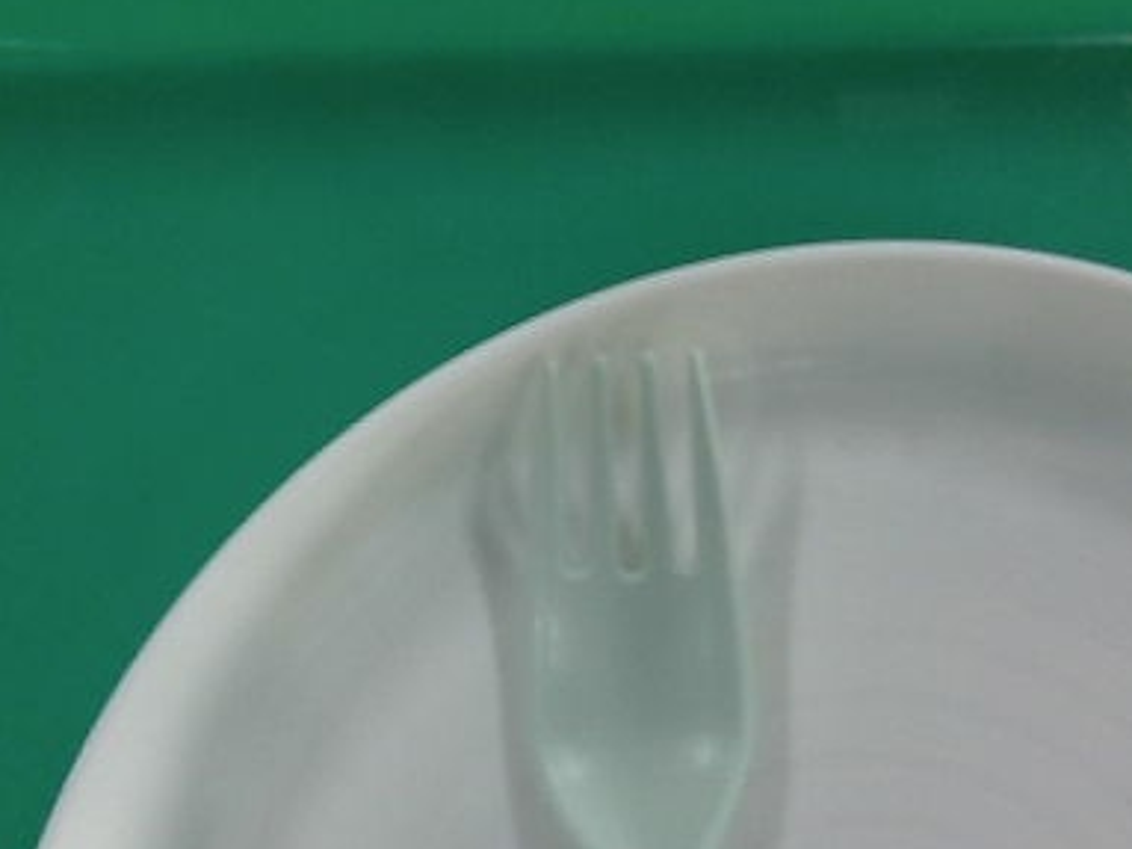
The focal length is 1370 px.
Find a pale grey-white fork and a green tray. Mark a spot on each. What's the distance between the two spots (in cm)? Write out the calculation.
Pale grey-white fork: pixel (639, 720), depth ≈ 15.3 cm
Green tray: pixel (96, 113), depth ≈ 16.3 cm
Offset across the image ≈ 9.5 cm
Depth offset = 16.3 - 15.3 = 1.0 cm
Total distance = sqrt(offset across the image^2 + depth offset^2) = sqrt(9.5^2 + 1.0^2) = 9.6 cm
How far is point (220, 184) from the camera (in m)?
0.163
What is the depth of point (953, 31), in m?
0.165
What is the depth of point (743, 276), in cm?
14.3
